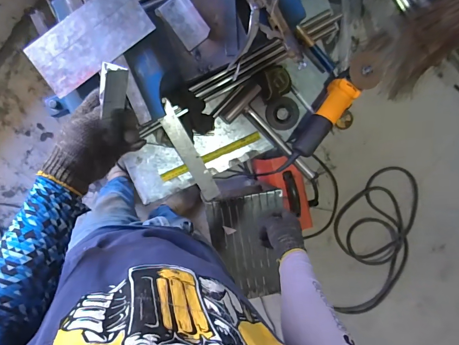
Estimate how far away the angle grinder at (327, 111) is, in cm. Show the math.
Opposite edges: (378, 53), (277, 171)
Actual span parallel to the image plane: about 39.4 cm
Span in the image = sqrt((378 - 277)^2 + (171 - 53)^2) = 155 px
Focal length: about 310 px
Depth = focal length * actual span / span in the image = 310 * 39.4 / 155 = 78.8 cm
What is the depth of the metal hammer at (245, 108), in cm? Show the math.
Opposite edges: (221, 110), (316, 175)
Actual span parallel to the image plane: about 30.4 cm
Span in the image = sqrt((316 - 221)^2 + (175 - 110)^2) = 115 px
Depth = focal length * actual span / span in the image = 310 * 30.4 / 115 = 81.9 cm
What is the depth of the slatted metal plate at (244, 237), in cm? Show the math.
Opposite edges: (249, 194), (248, 298)
Actual span parallel to the image plane: about 34.4 cm
Span in the image = sqrt((249 - 248)^2 + (298 - 194)^2) = 104 px
Depth = focal length * actual span / span in the image = 310 * 34.4 / 104 = 102.5 cm
